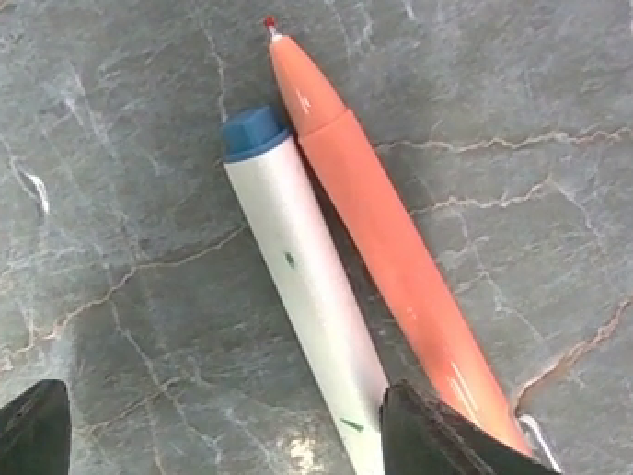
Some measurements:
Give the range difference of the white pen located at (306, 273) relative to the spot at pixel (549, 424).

-23 mm

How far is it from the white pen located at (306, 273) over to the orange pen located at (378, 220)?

16 mm

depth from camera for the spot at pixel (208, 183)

151 mm

